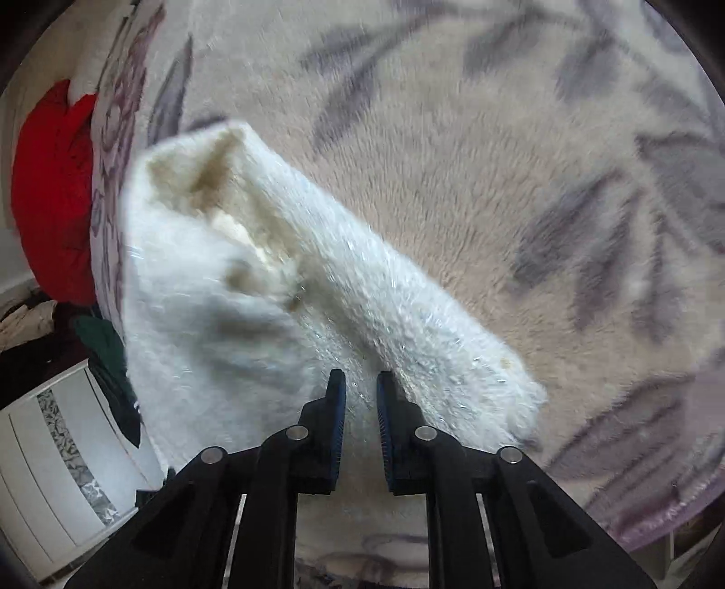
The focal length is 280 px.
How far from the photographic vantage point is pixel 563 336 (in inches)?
5.02

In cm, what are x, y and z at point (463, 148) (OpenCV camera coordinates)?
(5.6, -8.9, 13.0)

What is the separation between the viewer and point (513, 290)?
5.29 inches

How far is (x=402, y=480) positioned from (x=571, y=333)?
0.127m

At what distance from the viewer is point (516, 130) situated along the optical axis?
0.114 m

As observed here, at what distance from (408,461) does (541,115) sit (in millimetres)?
178

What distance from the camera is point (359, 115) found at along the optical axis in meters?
0.144

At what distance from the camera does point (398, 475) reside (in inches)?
2.67

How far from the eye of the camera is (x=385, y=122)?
0.464 ft

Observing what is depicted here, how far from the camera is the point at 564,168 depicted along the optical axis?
108 millimetres

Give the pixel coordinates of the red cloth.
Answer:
[49, 194]

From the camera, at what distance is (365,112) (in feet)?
0.470

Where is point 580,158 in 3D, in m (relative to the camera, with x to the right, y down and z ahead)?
(0.120, -0.082, 0.101)
